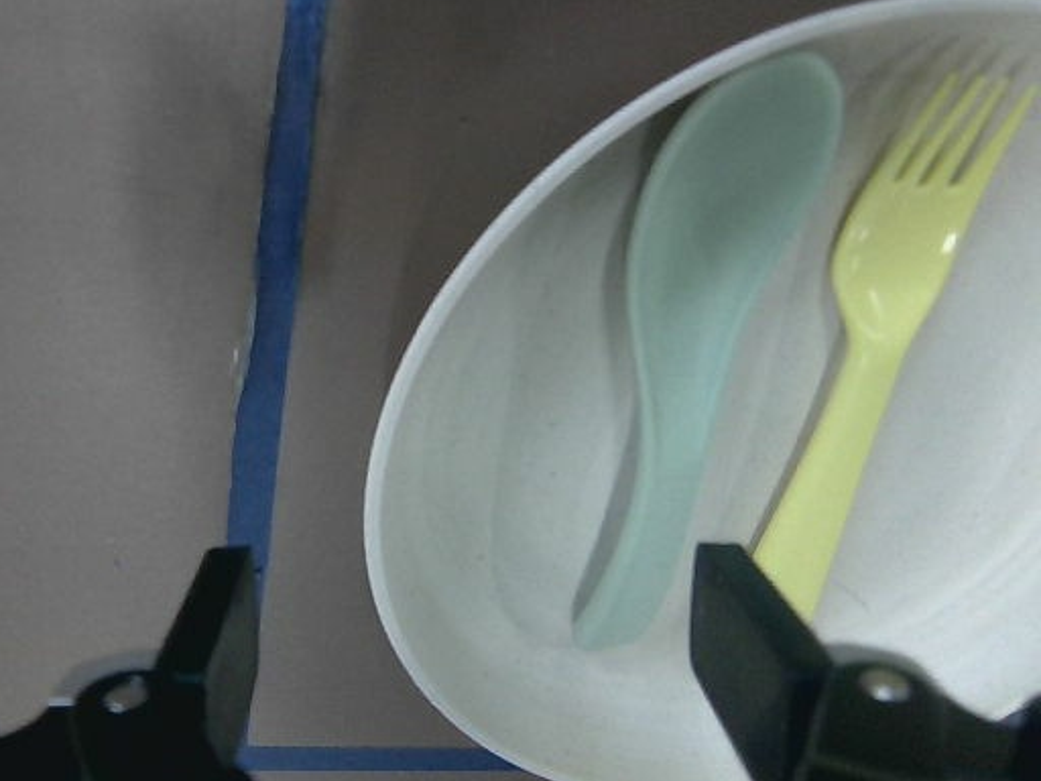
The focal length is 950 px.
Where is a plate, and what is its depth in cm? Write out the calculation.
Pixel: (505, 430)
Endpoints: (505, 757), (799, 20)
Span in the image = √((799 − 505)² + (757 − 20)²) = 793 px
True span ≈ 17.2 cm
Distance = focal length × true span ÷ span in the image = 950 × 17.2 ÷ 793 = 20.6 cm
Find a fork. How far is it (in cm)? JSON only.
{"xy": [907, 220], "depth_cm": 19.0}
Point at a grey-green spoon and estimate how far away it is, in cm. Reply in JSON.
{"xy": [737, 175], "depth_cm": 19.1}
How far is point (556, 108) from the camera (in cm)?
18.2
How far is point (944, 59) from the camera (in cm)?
18.4
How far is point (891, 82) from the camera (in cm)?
18.7
